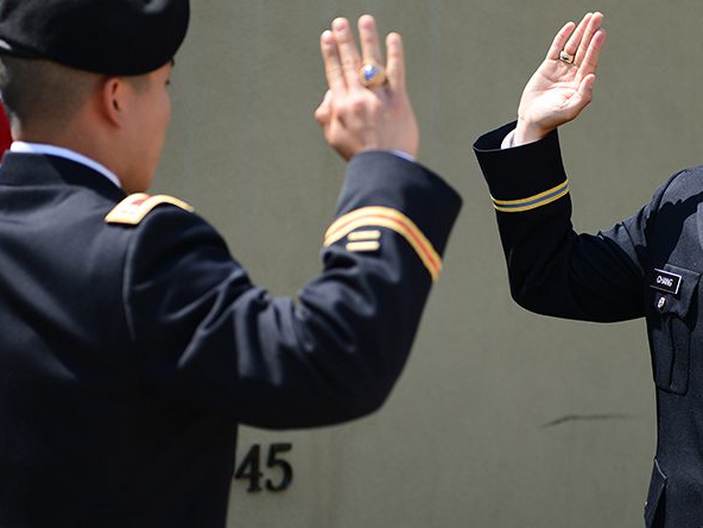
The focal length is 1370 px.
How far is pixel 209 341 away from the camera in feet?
5.16

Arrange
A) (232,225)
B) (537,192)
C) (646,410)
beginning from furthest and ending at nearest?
(646,410)
(232,225)
(537,192)

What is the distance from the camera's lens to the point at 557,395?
4.70 metres

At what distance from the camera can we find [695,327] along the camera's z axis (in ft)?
7.85

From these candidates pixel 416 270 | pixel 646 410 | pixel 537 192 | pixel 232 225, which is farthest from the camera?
pixel 646 410

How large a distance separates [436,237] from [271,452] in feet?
8.48

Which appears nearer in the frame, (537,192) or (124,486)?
(124,486)

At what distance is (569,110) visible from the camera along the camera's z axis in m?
2.50

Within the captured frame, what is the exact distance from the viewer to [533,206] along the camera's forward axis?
100 inches

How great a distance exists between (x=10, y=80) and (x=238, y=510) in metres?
2.57

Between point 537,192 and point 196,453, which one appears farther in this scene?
point 537,192

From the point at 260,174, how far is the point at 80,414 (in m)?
2.53

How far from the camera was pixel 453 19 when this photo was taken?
448cm

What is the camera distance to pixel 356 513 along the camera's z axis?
432cm

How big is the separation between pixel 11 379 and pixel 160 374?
0.20 meters

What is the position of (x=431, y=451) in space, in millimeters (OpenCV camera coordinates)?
(261, 609, 4457)

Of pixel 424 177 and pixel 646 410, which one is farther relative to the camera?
pixel 646 410

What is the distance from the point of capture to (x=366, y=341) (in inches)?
61.2

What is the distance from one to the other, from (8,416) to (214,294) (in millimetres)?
307

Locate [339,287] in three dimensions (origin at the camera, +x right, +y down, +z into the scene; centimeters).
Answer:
(-1, 3, 158)

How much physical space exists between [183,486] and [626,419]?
3.38 m

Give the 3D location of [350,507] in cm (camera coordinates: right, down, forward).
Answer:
(0, 76, 431)

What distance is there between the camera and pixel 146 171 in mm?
1825
